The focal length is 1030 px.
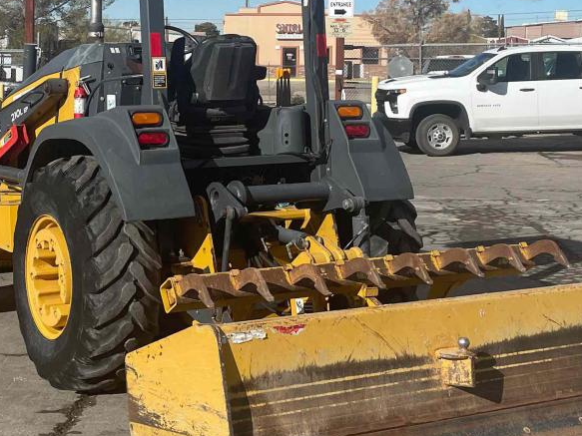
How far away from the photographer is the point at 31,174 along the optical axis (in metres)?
5.61

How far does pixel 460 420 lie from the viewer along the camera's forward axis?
4.24 metres

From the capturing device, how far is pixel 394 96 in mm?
18077

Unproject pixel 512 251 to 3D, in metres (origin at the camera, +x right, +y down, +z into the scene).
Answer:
(1.04, 0.16, 4.96)

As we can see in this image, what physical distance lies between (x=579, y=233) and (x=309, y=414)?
6755mm

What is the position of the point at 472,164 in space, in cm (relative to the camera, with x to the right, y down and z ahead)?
(288, -87, 1662)

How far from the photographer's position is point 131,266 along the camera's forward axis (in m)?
4.66

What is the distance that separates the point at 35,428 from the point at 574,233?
6.72 m

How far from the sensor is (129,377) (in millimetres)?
4098

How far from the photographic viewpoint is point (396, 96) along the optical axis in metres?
18.0

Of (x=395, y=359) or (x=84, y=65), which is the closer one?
(x=395, y=359)

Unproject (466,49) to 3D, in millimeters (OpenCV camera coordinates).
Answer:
(5977, -5767, 35291)

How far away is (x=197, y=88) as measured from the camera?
5.32 meters

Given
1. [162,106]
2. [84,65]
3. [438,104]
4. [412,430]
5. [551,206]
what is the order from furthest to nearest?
[438,104]
[551,206]
[84,65]
[162,106]
[412,430]

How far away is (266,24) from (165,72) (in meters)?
1.74

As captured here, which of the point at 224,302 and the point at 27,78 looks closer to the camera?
the point at 224,302

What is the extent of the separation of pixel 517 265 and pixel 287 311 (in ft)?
3.63

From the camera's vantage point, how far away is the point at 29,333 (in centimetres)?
531

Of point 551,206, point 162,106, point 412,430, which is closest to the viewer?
point 412,430

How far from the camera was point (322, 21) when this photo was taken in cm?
557

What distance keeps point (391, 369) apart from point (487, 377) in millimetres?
440

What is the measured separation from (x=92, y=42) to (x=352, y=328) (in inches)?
108

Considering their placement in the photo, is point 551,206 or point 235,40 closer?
point 235,40
